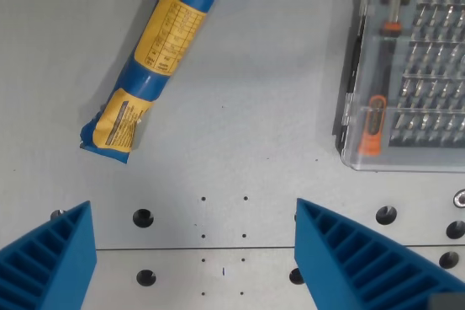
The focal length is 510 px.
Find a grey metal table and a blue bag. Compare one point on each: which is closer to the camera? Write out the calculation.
Grey metal table: at (263, 126), depth ≈ 41.1 cm
Blue bag: at (147, 74), depth ≈ 35.6 cm
Comparison: 35.6 < 41.1
Closer: blue bag
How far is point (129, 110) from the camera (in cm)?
36.8
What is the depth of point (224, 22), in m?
0.375
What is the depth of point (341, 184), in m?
0.435
